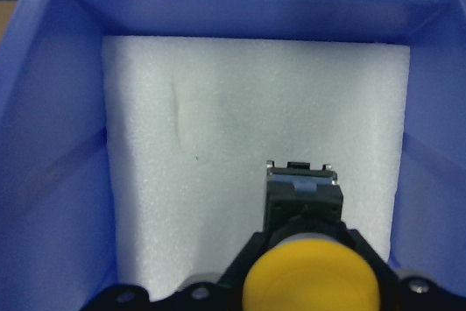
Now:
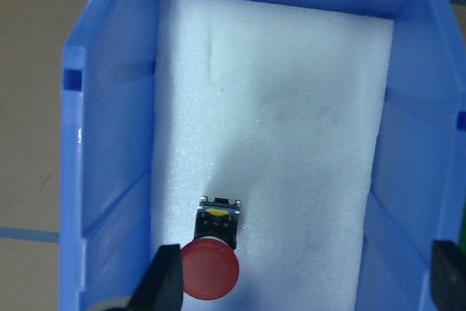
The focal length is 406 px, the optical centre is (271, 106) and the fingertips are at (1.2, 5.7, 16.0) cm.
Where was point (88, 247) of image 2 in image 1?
out of view
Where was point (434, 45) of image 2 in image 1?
out of view
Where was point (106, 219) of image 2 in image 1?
out of view
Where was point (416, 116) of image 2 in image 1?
[457, 190]
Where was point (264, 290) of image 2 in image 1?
out of view
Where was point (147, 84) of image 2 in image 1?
[98, 161]
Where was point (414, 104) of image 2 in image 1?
[455, 174]
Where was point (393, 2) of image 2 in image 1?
[411, 24]
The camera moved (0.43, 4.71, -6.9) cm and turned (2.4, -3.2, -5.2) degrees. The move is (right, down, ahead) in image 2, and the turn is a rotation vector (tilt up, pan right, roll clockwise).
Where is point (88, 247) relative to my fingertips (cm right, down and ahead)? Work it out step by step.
In image 1: out of view, so can't triangulate
Depth by eye ≈ 21.5 cm
Right of the camera = (x − centre x) × depth / focal length = (88 − 271) × 21.5 / 406 = -9.7 cm
Down from the camera = (y − centre y) × depth / focal length = (247 − 106) × 21.5 / 406 = 7.5 cm
From the fingertips = (right, down, depth) − fingertips = (-9.7, 7.5, 21.5) − (1.2, 5.7, 16.0) = (-10.9, 1.8, 5.5) cm
Between the fingers? no
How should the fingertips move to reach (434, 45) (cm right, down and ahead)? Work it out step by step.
In image 1: out of view, so can't triangulate
Depth by eye ≈ 22.9 cm
Right of the camera = (x − centre x) × depth / focal length = (434 − 271) × 22.9 / 406 = 9.2 cm
Down from the camera = (y − centre y) × depth / focal length = (45 − 106) × 22.9 / 406 = -3.4 cm
From the fingertips = (right, down, depth) − fingertips = (9.2, -3.4, 22.9) − (1.2, 5.7, 16.0) = (8.0, -9.1, 6.9) cm
Between the fingers? no
